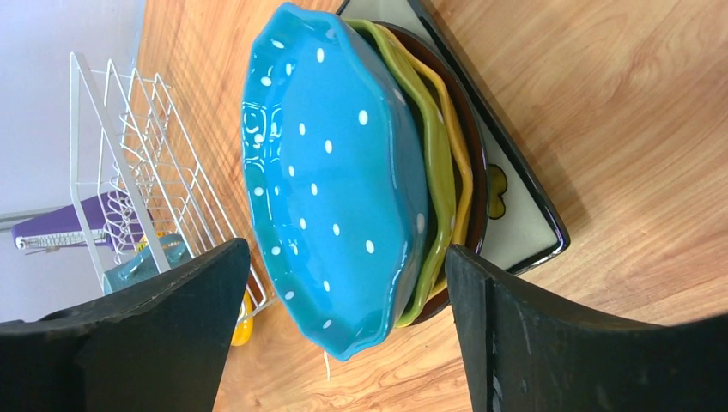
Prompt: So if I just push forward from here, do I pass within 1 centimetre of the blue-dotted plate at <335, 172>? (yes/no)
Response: No

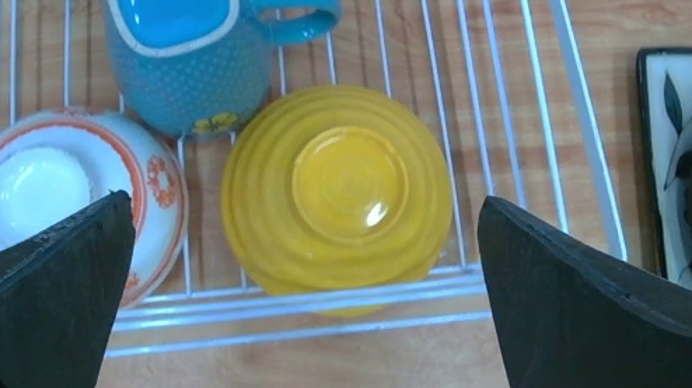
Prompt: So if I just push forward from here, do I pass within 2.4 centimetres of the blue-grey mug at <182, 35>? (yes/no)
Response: No

